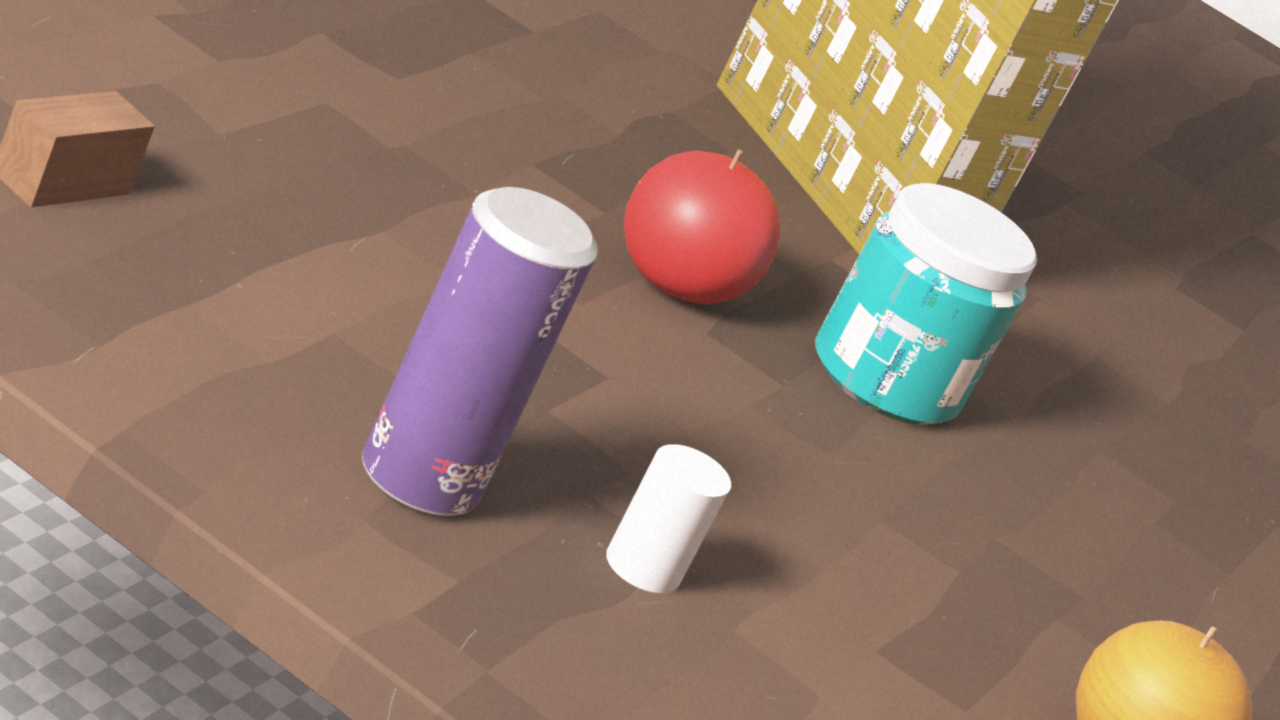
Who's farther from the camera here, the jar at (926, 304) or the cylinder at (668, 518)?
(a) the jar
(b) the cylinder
a
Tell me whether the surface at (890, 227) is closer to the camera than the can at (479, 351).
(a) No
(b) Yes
a
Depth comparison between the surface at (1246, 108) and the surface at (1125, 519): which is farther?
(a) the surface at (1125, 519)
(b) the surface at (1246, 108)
b
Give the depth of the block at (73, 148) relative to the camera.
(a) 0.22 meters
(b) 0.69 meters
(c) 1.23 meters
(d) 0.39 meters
c
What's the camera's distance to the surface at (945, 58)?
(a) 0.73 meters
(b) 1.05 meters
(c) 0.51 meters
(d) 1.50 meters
d
